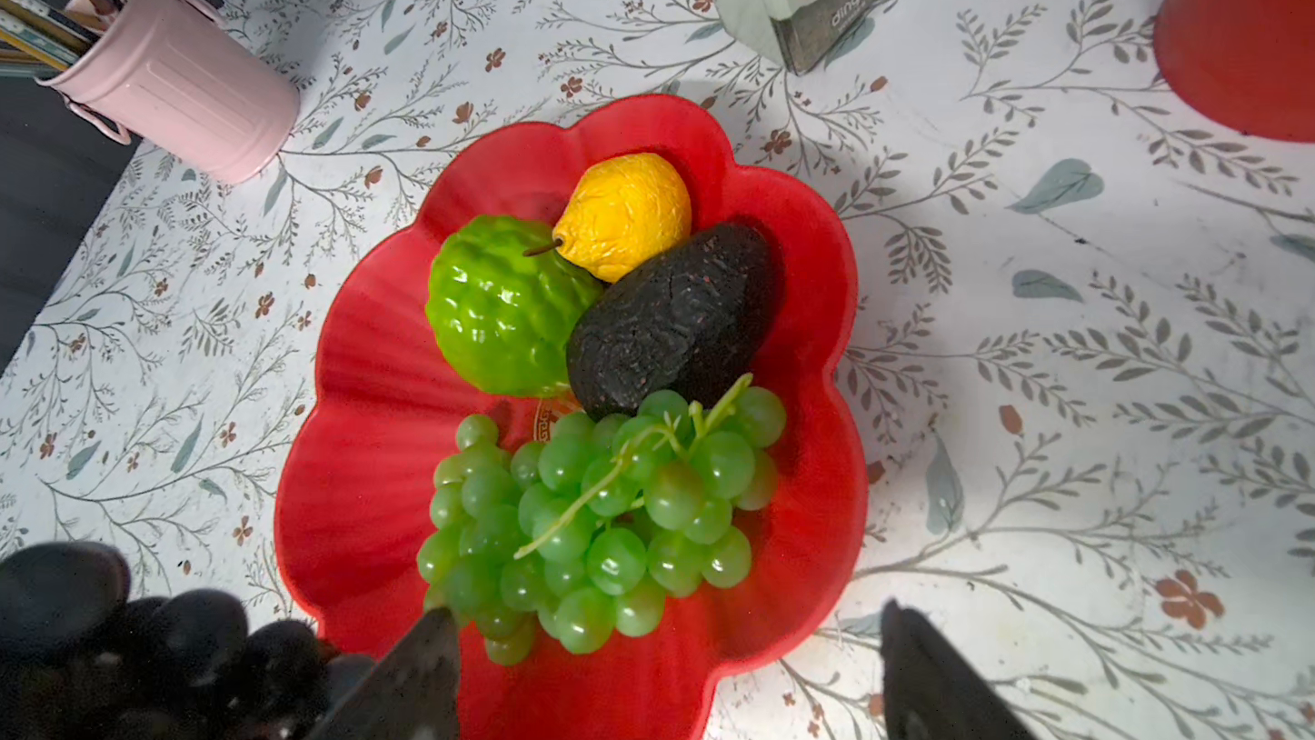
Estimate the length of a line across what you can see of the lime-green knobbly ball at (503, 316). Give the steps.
True span ≈ 6.7 cm
Edge pixels: (479, 389), (536, 222)
Span in the image = √((536 - 479)² + (389 - 222)²) = 176 px
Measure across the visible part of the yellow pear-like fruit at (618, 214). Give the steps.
True span ≈ 5.6 cm
Edge pixels: (558, 251), (681, 177)
Span in the image = √((681 - 558)² + (251 - 177)²) = 144 px
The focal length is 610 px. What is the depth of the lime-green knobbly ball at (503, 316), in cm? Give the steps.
Distance = focal length × true span / span in the image = 610 × 6.7 / 176 = 23.2 cm
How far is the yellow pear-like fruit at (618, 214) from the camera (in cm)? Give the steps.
Distance = focal length × true span / span in the image = 610 × 5.6 / 144 = 23.7 cm
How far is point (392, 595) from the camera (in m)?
0.249
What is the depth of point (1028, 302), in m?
0.224
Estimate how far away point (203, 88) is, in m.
0.414
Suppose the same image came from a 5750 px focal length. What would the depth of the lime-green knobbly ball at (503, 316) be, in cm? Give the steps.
Distance = focal length × true span / span in the image = 5750 × 6.7 / 176 = 218.9 cm
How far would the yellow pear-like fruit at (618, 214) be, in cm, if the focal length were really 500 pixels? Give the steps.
Distance = focal length × true span / span in the image = 500 × 5.6 / 144 = 19.4 cm
